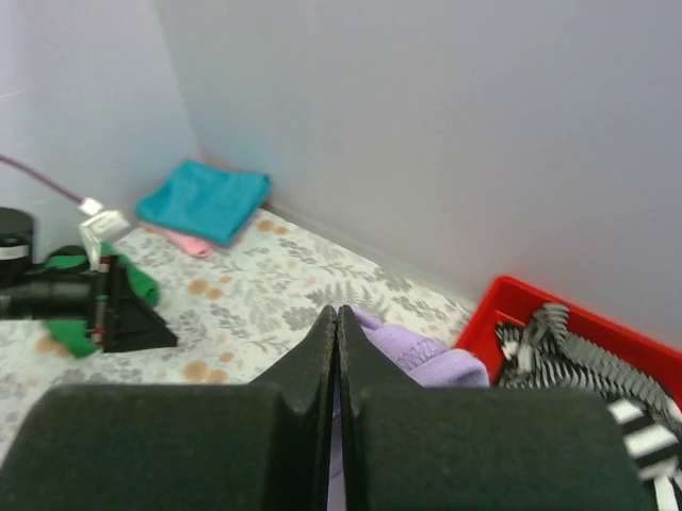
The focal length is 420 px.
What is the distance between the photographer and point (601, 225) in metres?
0.552

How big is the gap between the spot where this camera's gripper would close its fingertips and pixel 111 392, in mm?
117

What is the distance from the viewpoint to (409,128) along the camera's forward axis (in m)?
0.637

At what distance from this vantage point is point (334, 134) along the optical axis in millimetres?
735

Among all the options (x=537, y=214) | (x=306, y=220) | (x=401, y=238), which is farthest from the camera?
(x=306, y=220)

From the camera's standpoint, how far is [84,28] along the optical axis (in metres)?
0.721

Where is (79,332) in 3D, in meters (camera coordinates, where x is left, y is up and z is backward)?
(0.449, -0.124, -0.710)

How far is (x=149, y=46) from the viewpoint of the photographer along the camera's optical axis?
2.708 ft

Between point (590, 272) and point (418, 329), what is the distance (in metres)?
0.279

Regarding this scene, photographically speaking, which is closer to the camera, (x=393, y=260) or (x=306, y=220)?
(x=393, y=260)

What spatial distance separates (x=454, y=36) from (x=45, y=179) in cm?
70.5

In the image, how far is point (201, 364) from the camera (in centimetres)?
69.1

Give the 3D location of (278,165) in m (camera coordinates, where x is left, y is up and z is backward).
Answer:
(0.132, 0.200, -0.884)

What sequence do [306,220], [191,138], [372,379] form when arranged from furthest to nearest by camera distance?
1. [191,138]
2. [306,220]
3. [372,379]

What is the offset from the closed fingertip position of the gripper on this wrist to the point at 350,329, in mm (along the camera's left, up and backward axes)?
(-4, 0, 34)

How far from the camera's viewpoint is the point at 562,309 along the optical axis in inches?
24.71

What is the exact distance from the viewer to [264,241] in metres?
0.884

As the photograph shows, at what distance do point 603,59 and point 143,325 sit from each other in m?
0.587

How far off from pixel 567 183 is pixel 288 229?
54.8 centimetres

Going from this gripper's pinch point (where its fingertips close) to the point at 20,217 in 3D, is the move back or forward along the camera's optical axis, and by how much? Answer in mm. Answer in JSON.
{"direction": "forward", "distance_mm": 280}

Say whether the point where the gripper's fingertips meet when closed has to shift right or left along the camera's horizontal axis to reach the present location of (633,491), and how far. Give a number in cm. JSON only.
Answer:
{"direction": "right", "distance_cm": 2.2}

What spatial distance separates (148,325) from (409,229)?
46.8 centimetres

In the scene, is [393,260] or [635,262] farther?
[393,260]

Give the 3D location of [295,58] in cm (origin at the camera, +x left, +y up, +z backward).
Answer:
(7.5, 33.2, -68.3)

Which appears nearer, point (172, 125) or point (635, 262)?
point (635, 262)

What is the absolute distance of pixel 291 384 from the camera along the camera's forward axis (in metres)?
0.079

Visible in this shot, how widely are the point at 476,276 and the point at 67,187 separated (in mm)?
796
